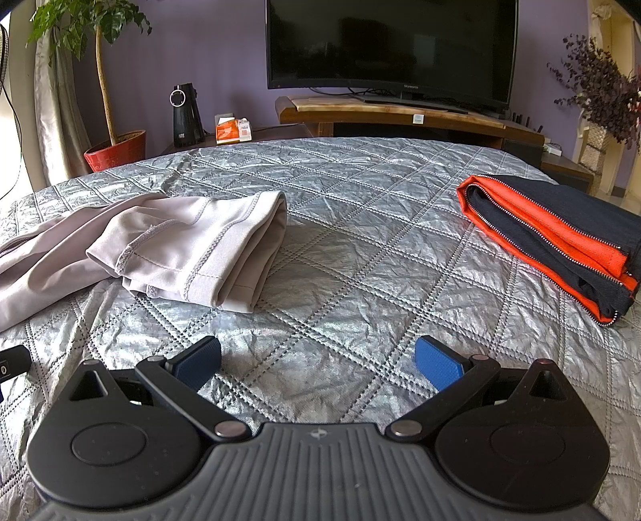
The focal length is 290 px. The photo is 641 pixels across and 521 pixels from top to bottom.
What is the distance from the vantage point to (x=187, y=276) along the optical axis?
0.483ft

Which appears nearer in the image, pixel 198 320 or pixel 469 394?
pixel 469 394

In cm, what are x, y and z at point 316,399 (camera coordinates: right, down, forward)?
(-0.2, 5.3, 12.2)

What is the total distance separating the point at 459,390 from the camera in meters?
0.067

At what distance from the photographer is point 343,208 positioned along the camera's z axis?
26.4cm

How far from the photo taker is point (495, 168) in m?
0.378

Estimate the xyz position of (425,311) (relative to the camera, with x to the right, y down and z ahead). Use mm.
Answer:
(60, 19, 162)

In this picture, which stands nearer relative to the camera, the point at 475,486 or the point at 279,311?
the point at 475,486

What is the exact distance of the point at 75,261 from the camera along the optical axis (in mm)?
165

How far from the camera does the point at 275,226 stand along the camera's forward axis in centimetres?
19.7

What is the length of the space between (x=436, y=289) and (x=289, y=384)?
0.109m

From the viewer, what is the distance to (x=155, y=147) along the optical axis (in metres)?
1.005

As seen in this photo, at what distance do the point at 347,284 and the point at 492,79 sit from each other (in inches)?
46.55

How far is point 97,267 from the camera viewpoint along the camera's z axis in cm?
16.4

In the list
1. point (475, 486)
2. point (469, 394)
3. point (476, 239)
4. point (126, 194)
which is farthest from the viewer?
point (126, 194)

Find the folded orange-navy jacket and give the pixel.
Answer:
(561, 237)

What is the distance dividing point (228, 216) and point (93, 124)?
1.226 metres

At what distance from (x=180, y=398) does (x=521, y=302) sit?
204 millimetres
